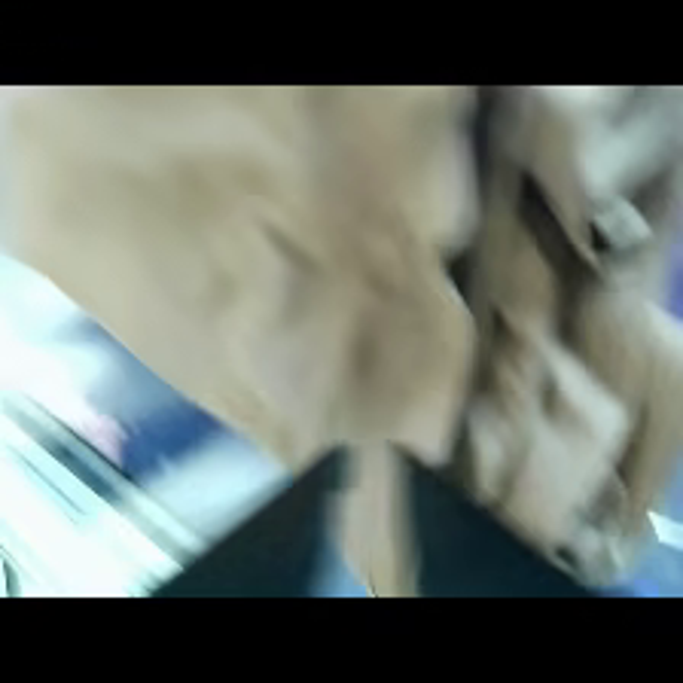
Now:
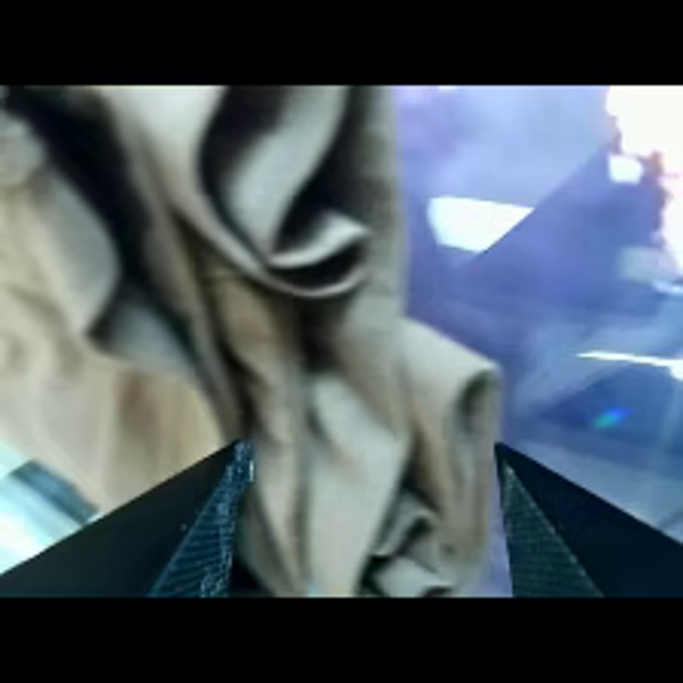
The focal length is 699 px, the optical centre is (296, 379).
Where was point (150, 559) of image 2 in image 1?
on the gripper
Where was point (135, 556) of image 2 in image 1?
on the gripper
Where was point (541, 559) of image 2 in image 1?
on the gripper
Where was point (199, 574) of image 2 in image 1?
on the gripper
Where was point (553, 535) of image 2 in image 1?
on the gripper
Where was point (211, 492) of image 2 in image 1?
on the gripper
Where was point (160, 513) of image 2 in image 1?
on the gripper
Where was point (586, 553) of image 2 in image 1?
on the gripper
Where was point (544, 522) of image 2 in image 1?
on the gripper
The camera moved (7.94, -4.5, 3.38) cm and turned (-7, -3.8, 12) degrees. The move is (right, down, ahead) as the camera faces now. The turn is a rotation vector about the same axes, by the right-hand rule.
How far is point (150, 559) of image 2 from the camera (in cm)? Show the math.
Match in image 1: it moves with the camera, so can't triangulate
Depth by eye: about 11.0 cm
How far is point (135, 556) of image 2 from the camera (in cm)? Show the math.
Match in image 1: it moves with the camera, so can't triangulate
Depth by eye: about 10.9 cm
